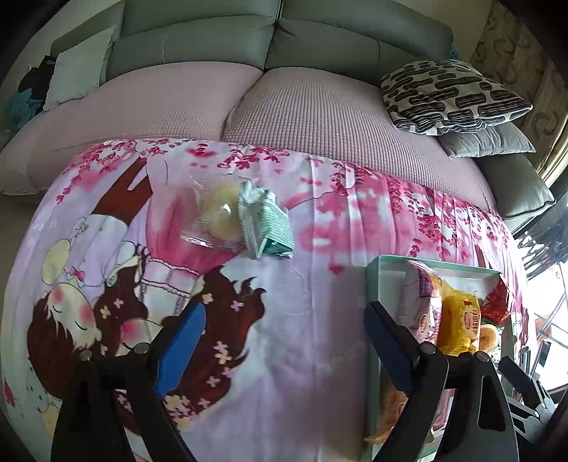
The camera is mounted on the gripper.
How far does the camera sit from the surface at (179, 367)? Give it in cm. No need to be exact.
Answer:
7 cm
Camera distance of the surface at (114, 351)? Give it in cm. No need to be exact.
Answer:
15 cm
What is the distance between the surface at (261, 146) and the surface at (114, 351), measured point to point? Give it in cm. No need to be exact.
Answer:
33 cm
